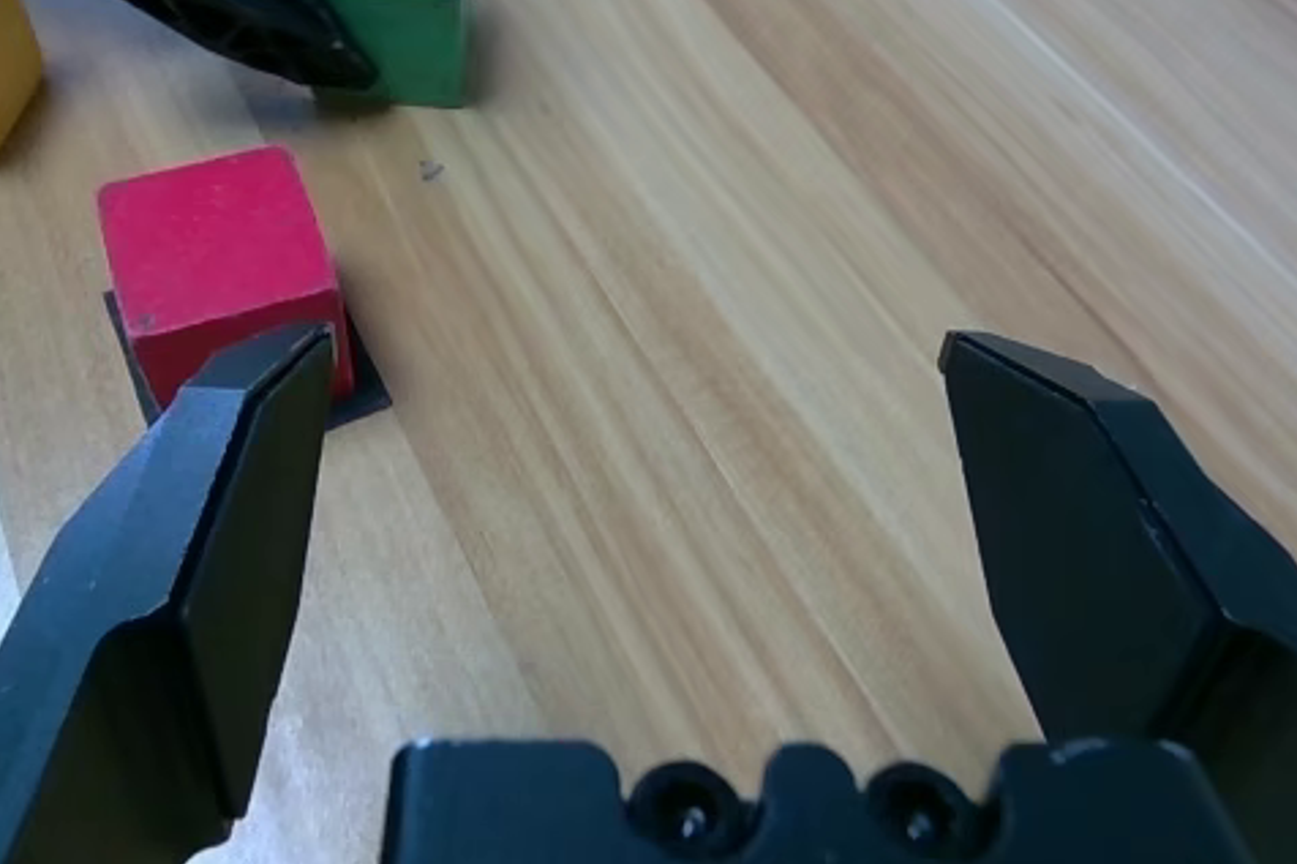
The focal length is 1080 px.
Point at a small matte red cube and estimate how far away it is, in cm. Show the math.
Location: (216, 246)
Endpoints: (122, 314), (331, 264)
Apparent span = √((331 - 122)² + (314 - 264)²) = 215 px
Real span ≈ 3.9 cm
Distance from the camera = focal length · real span / apparent span = 1080 · 3.9 / 215 = 19.6 cm
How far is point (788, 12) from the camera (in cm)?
32.0
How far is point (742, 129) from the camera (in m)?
0.290
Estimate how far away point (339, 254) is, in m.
0.256
